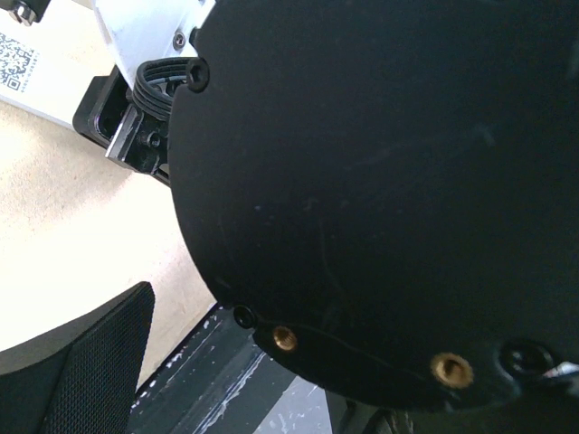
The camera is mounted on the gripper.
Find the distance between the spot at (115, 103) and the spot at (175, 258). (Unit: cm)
Roughly 17.9 cm.
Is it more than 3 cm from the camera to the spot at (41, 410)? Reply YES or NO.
YES
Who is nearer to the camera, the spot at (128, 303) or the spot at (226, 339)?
the spot at (128, 303)
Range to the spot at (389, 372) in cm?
5.2 cm or so.
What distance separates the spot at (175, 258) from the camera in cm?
Maybe 28.5 cm.
